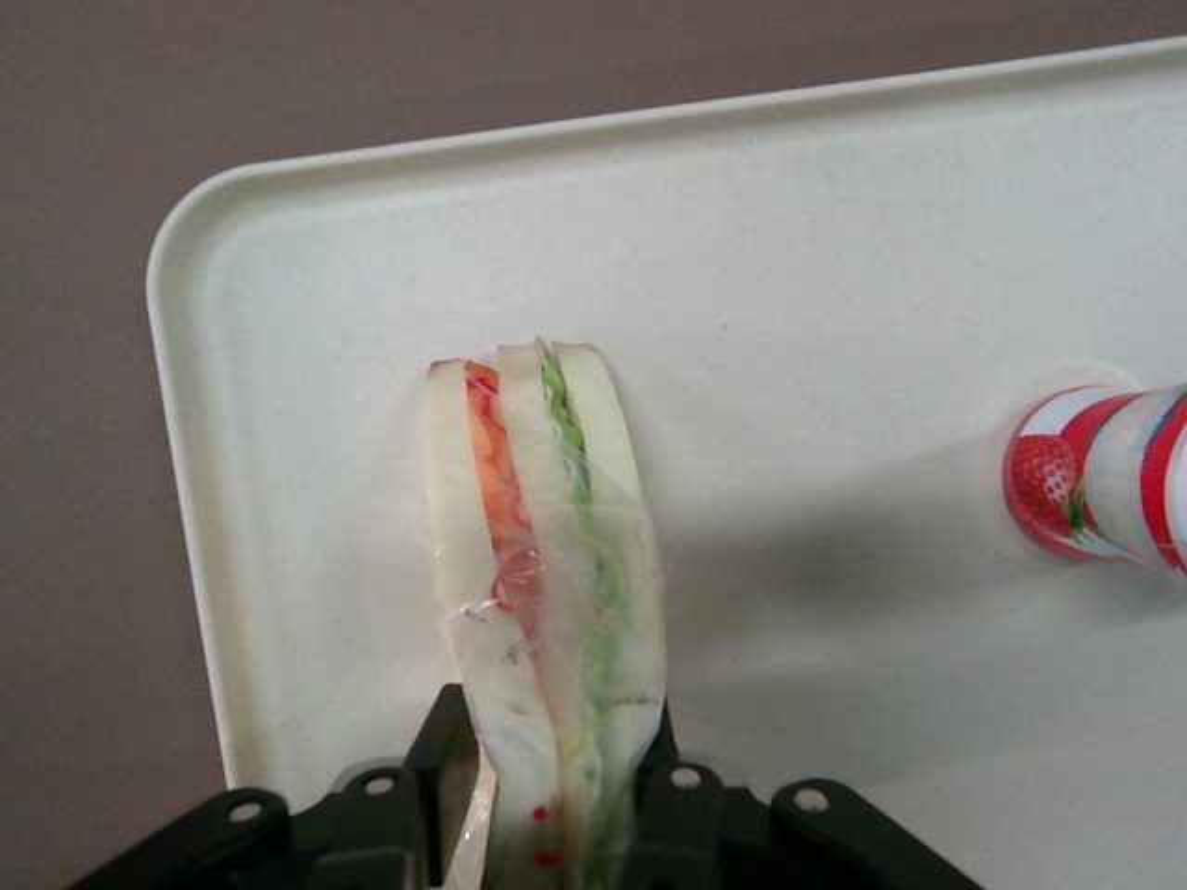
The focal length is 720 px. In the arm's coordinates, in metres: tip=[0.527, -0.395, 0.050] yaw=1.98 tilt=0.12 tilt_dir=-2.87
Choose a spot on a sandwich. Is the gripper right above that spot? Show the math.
Sandwich: pixel (536, 596)
Going straight down, the gripper lands at: (545, 686)
Gap right in the picture: about 0.000 m
Gap up in the picture: about 0.028 m
Picture right, in the arm's axes = (cos(yaw), sin(yaw)) = (cos(1.98), sin(1.98)) = (-0.398, 0.917)
Picture up, in the arm's axes = (-sin(yaw), cos(yaw)) = (-0.917, -0.398)
Move = gap right * picture right + gap up * picture up = 0.000 * (-0.398, 0.917) + 0.028 * (-0.917, -0.398) = (-0.026, -0.011) m
Goal = tip + move = (0.527, -0.395) + (-0.026, -0.011) = (0.501, -0.406) m
Length of the move = sqrt((-0.026)^2 + (-0.011)^2) = 0.028 m
Lined up (within 0.02 m)? 0.028 >= 0.02, so no
